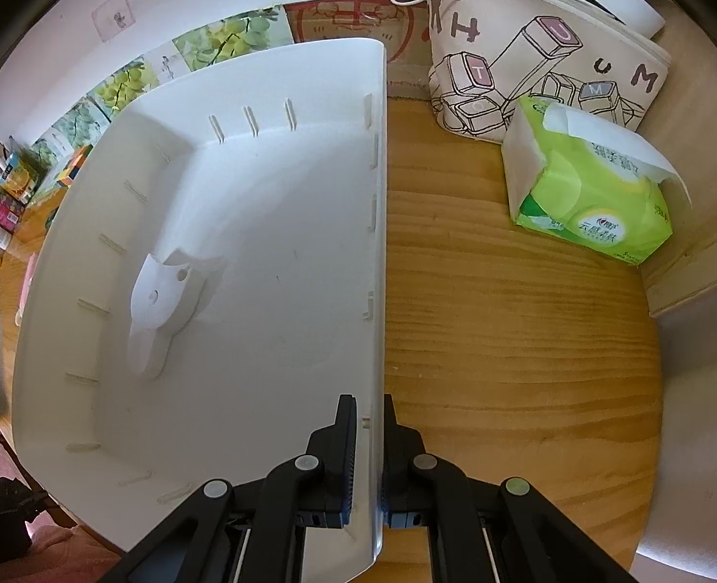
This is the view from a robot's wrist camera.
How far is the spot at [244, 319] from me, looking through this camera in centimeters?
18.4 cm

Give me the difference in range between the spot at [405, 203] and the spot at [184, 288], the first being farther. Use centimeters.
3.0 cm

Tell me the distance from the viewpoint to the spot at [588, 408]. Use centimeters.
14.6 cm

Need the farther of the spot at [169, 173] and the spot at [521, 386] from the camera.
the spot at [169, 173]

